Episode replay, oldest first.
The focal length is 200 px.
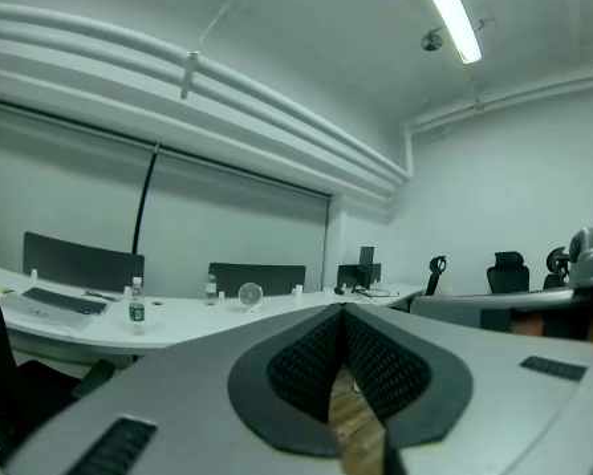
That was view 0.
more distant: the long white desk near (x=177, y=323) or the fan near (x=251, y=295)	The fan.
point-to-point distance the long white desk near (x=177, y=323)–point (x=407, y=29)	2.92 meters.
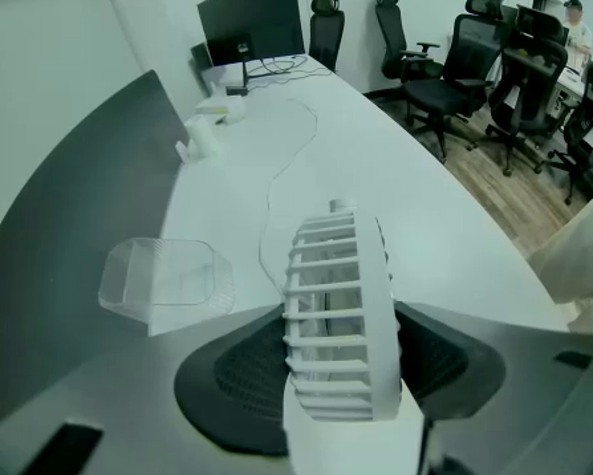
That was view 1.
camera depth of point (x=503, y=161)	1.02 meters.
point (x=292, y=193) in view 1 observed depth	0.37 meters.
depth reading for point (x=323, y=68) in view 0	1.82 meters.
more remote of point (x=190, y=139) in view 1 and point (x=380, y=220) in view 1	Point (x=190, y=139) in view 1.
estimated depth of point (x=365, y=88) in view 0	2.00 meters.
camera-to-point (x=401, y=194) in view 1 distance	0.31 meters.
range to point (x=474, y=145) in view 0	1.72 meters.
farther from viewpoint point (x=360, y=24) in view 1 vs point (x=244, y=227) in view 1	Point (x=360, y=24) in view 1.
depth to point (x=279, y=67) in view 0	1.55 meters.
